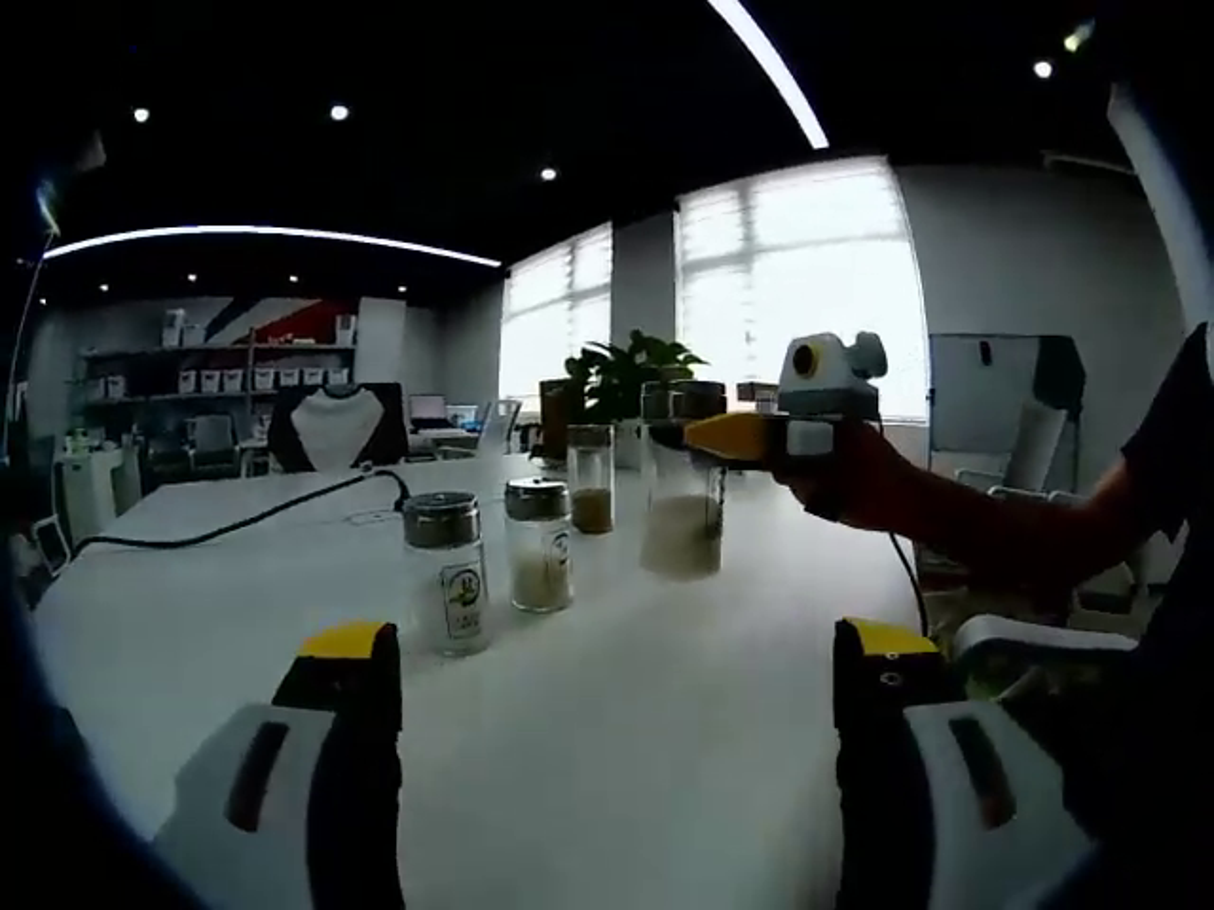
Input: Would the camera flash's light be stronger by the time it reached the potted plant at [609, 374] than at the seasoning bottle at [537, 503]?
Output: no
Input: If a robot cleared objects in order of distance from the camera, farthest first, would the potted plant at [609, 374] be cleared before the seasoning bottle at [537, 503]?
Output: yes
